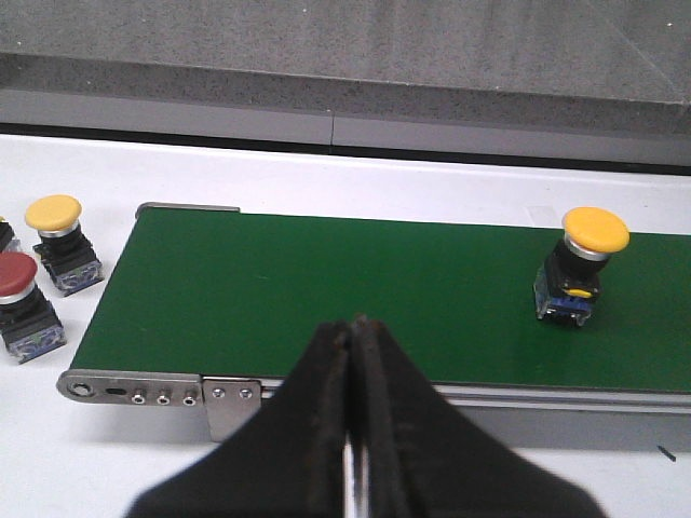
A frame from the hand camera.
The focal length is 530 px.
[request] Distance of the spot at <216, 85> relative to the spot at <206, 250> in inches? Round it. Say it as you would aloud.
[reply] ten inches
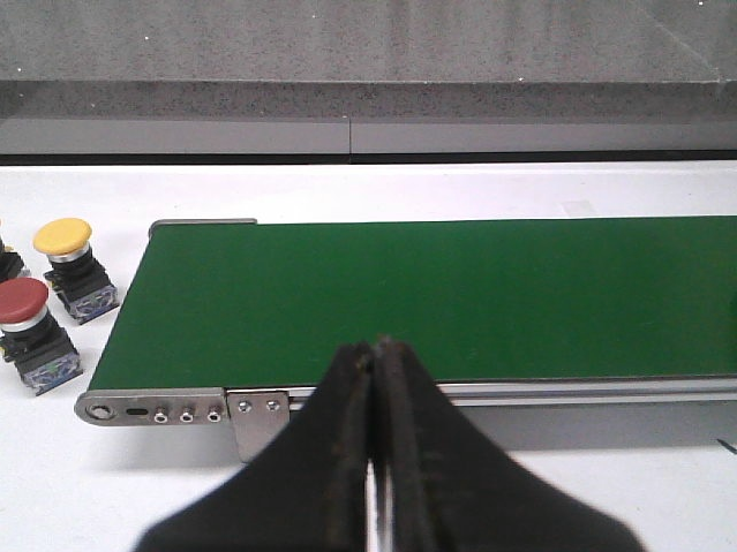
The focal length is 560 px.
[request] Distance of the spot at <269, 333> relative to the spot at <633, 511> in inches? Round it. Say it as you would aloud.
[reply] nine inches
